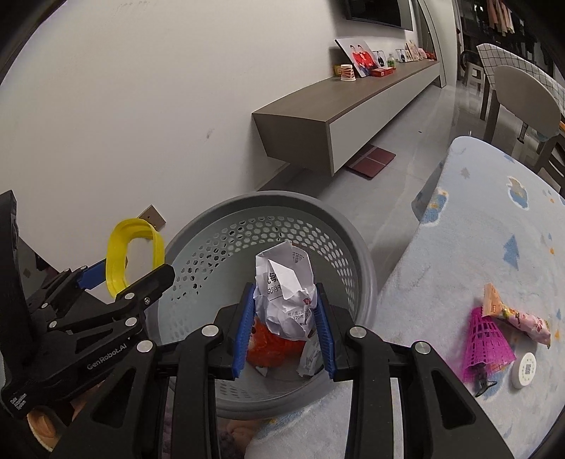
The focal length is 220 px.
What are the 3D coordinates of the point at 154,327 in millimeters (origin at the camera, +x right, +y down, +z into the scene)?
(-150, 100, 206)

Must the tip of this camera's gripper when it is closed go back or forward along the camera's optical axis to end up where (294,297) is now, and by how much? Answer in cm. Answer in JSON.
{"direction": "back", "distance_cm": 2.6}

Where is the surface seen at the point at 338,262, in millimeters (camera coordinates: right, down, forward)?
(69, 27, 267)

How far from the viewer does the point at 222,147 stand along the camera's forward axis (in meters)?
0.68

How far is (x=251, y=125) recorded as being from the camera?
0.71 m

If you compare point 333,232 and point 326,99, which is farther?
point 326,99

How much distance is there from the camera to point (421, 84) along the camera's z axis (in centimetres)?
107.0

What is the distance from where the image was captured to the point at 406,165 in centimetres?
90.6

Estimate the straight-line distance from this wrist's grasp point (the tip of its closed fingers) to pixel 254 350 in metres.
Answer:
0.28

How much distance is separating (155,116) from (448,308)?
2.424 feet

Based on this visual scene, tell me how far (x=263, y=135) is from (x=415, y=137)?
3.156ft

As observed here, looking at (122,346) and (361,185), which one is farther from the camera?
(361,185)

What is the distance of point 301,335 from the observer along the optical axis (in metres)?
0.10

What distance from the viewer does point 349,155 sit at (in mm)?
713

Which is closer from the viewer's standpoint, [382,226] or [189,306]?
[189,306]

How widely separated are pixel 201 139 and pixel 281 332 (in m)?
0.68

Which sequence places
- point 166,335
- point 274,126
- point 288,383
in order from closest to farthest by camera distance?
point 166,335 < point 288,383 < point 274,126

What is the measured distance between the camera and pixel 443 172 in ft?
0.85

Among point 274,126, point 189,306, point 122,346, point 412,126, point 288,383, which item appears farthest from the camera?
point 412,126

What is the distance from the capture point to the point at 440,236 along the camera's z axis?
0.671 feet

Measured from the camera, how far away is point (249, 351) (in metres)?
0.36

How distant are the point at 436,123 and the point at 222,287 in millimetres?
1747

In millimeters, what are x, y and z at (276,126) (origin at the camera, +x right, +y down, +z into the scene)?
(-24, -391, 666)

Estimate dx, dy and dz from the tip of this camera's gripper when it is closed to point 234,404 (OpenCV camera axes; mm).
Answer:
(-42, 99, 10)

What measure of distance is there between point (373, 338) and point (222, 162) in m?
0.76

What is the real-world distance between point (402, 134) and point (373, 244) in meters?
0.86

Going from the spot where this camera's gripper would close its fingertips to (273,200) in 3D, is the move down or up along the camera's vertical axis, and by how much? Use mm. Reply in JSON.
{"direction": "up", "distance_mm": 90}
